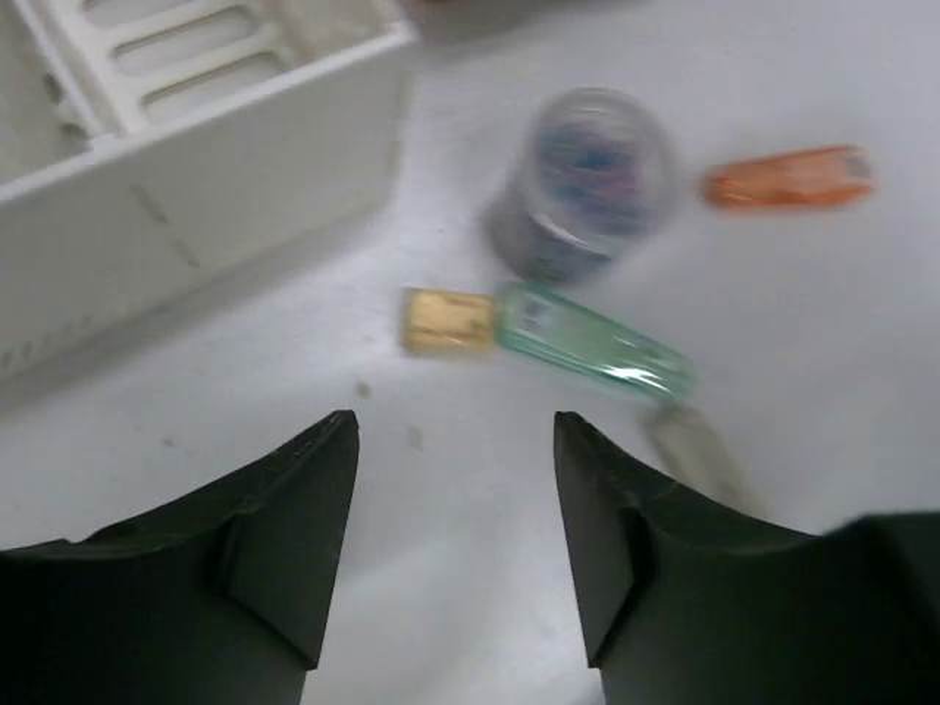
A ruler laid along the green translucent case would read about 8.6 cm.
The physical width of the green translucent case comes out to 2.4 cm.
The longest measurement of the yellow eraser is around 3.3 cm.
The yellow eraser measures 2.2 cm across.
